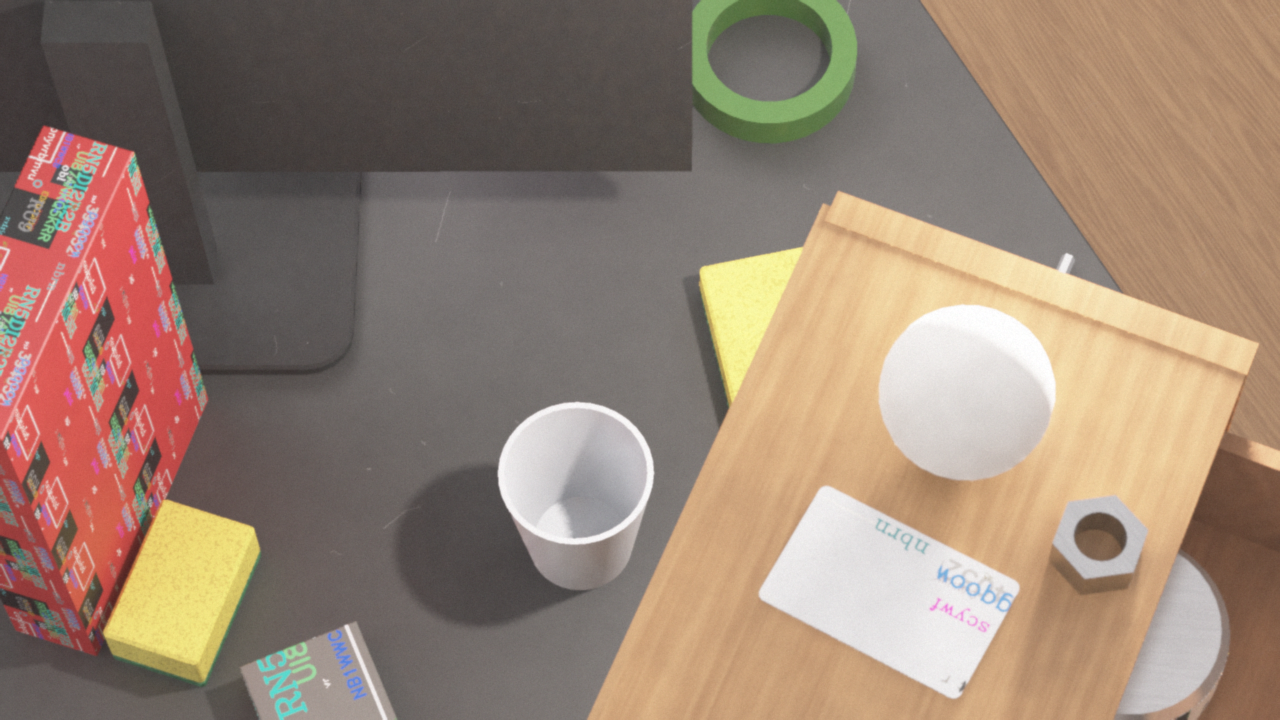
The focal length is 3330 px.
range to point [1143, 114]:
2.9 metres
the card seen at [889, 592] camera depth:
1.3 metres
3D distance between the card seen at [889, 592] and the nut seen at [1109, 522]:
0.1 metres
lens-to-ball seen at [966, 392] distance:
1.2 metres
